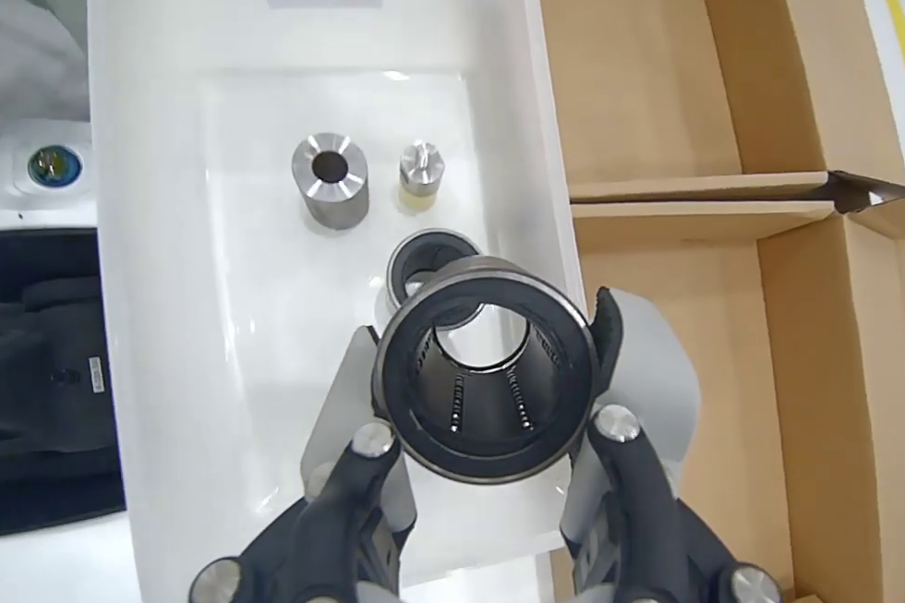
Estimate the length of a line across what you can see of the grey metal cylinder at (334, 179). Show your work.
Actual span: about 3.6 cm
Opposite edges: (301, 194), (367, 166)
Apparent span = sqrt((367 - 301)^2 + (194 - 166)^2) = 72 px
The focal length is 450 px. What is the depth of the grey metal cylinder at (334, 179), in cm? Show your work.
Distance from the camera = focal length * actual span / apparent span = 450 * 3.6 / 72 = 22.5 cm
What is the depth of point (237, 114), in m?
0.267
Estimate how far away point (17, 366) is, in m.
0.476
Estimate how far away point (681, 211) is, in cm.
26.4
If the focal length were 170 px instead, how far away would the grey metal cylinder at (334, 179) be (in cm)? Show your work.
Distance from the camera = focal length * actual span / apparent span = 170 * 3.6 / 72 = 8.5 cm
